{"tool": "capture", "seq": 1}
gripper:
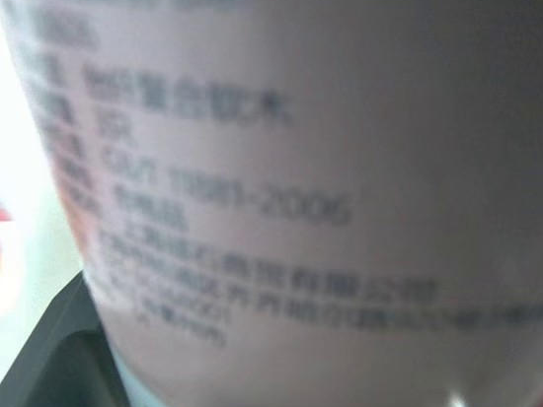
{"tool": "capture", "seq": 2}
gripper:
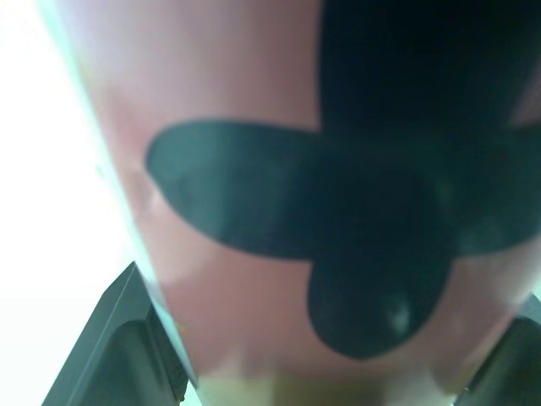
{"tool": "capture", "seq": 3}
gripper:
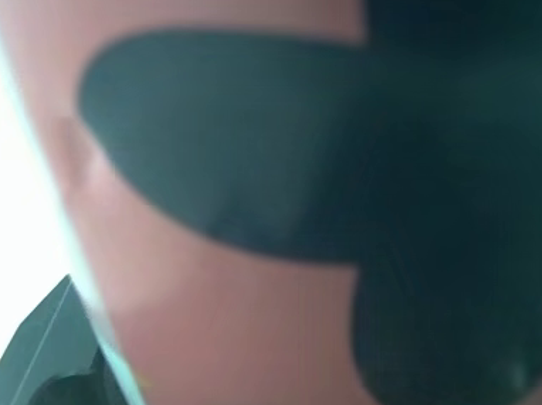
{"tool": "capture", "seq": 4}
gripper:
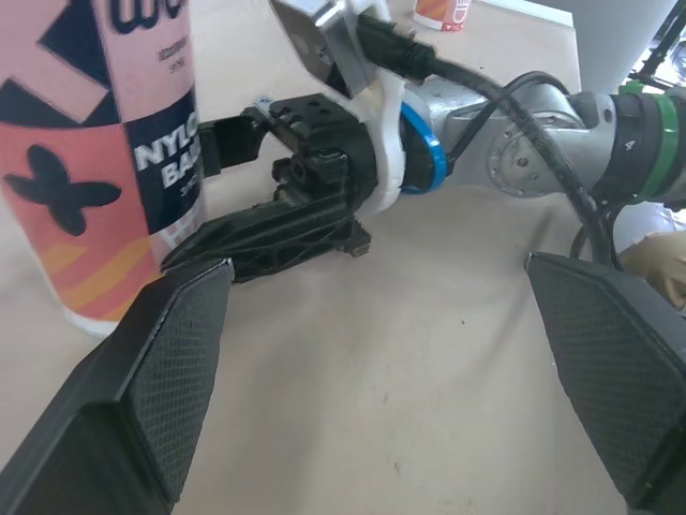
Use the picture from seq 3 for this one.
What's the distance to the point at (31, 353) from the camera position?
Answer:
7 cm
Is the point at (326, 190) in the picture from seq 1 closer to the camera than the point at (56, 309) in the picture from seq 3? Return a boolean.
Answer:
True
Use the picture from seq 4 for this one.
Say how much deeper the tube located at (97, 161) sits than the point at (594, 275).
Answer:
4 cm
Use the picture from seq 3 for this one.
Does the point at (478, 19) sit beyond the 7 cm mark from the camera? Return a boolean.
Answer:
False
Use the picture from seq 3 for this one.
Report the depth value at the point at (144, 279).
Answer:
6 cm
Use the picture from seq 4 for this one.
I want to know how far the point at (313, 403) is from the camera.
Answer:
17 cm
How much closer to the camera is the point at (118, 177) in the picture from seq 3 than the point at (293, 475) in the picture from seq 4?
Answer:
9 cm
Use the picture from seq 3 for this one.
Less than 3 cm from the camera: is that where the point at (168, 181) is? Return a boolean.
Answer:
False
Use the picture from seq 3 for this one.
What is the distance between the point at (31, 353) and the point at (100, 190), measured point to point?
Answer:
2 cm
